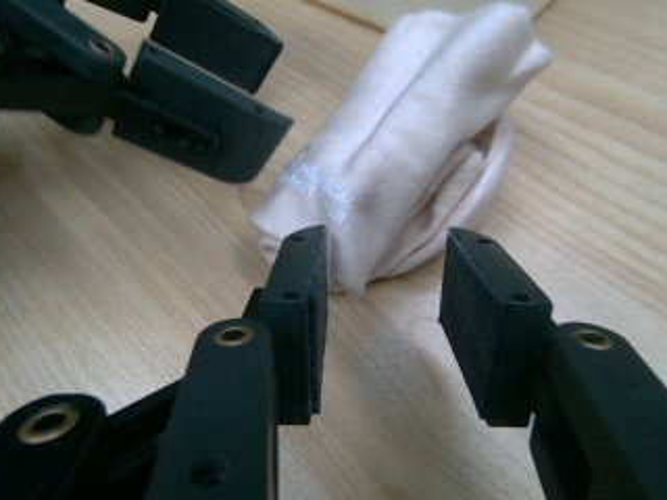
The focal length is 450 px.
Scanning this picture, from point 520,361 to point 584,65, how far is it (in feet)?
0.51

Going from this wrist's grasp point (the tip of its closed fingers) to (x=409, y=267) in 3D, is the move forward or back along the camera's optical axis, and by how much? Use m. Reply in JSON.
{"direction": "forward", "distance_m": 0.018}

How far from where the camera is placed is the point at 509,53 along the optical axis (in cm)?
9.6

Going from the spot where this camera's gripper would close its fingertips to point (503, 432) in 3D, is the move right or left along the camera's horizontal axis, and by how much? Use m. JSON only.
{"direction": "right", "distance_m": 0.028}

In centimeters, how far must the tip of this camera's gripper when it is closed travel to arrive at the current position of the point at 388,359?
2.4

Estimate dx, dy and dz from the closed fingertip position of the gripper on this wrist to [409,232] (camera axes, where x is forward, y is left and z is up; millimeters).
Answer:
(-6, -5, 11)

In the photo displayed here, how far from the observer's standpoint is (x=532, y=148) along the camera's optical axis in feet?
0.50

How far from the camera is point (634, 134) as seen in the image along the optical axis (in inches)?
6.00

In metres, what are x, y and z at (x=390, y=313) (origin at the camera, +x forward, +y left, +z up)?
(0.127, -0.016, -0.018)

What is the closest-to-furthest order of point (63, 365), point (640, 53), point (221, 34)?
point (63, 365), point (221, 34), point (640, 53)

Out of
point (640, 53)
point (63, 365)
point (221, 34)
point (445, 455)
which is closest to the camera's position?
point (445, 455)

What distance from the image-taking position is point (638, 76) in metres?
0.17

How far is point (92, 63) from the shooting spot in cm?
9.0

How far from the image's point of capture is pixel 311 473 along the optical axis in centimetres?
10.7

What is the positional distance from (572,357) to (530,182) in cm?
10.0

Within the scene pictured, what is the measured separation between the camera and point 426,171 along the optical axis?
0.10 metres

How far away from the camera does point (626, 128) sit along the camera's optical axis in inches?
6.08

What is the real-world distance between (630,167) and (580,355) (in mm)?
115

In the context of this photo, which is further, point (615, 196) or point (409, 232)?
point (615, 196)

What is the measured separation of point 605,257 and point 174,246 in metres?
0.13

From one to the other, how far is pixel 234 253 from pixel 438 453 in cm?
8.2

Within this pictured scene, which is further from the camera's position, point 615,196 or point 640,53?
point 640,53

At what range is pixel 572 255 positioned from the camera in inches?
5.13

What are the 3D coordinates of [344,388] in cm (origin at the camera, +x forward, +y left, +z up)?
(11.7, -0.3, -3.6)

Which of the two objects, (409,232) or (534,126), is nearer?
(409,232)

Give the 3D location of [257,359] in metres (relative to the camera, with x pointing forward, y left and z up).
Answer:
(0.059, 0.010, -0.014)
